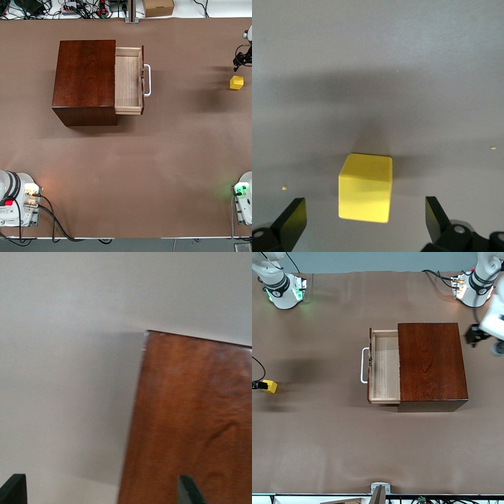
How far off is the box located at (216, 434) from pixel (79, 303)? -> 42.6 cm
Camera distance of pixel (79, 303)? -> 61.9 cm
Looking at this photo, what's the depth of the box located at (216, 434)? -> 40.2 cm
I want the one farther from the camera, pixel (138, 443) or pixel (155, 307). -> pixel (155, 307)
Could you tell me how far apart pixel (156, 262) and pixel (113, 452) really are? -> 46.5 cm
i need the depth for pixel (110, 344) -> 62.1 cm
